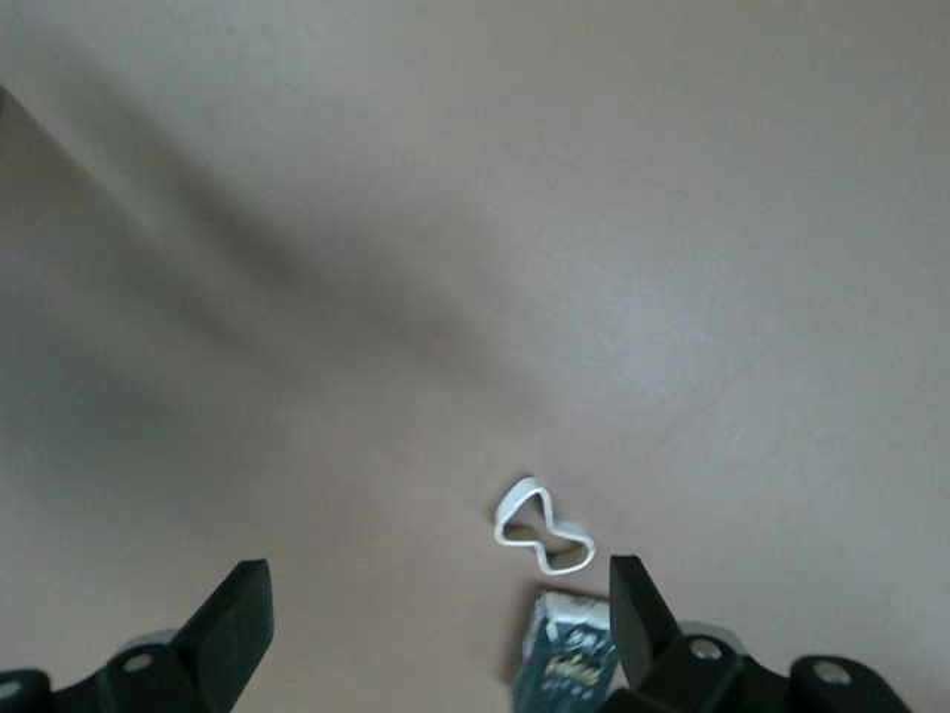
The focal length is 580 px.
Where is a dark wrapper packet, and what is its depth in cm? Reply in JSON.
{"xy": [572, 660], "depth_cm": 32.2}
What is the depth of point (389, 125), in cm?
30.5
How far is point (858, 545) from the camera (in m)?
0.331
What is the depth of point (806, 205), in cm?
30.2
